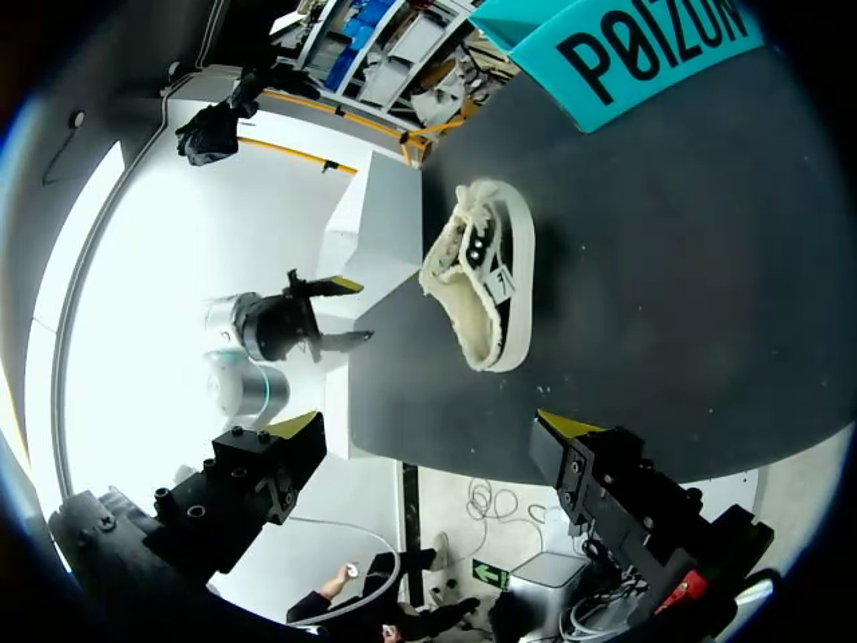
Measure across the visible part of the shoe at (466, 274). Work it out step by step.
True size ≈ 13.7 cm
Edges: (421, 272), (532, 277)
Size in the image = √((532 - 421)² + (277 - 272)²) = 111 px
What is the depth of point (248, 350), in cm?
30.9
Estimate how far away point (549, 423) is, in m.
0.091
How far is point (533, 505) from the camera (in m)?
0.970
